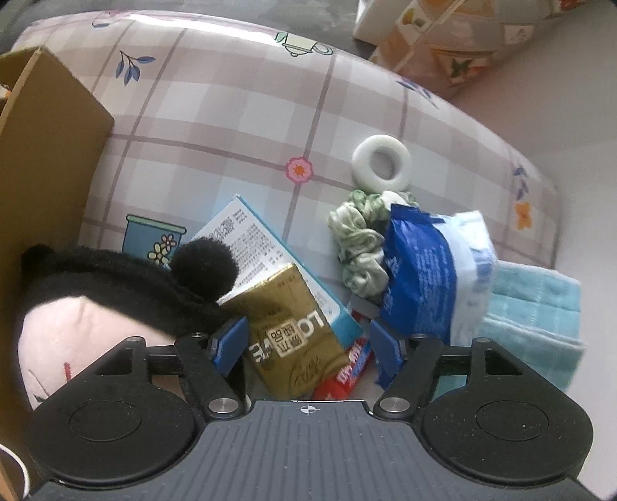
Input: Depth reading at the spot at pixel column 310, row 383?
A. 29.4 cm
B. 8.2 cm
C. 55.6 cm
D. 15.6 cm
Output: D
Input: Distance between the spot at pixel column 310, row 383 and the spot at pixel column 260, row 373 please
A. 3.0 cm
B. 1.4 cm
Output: A
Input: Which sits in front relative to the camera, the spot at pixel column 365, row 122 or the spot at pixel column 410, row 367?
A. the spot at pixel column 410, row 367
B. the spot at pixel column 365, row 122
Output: A
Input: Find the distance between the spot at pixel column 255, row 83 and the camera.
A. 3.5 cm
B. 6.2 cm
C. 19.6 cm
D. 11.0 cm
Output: C
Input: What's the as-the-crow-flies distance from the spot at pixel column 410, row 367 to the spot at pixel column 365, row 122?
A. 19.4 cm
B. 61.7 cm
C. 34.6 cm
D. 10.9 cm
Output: A
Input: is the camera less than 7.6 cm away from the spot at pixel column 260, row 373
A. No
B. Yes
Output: A
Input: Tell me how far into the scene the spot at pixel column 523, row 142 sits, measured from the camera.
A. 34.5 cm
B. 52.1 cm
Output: A
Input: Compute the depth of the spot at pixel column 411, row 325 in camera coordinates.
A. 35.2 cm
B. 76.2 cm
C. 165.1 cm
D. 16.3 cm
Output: D
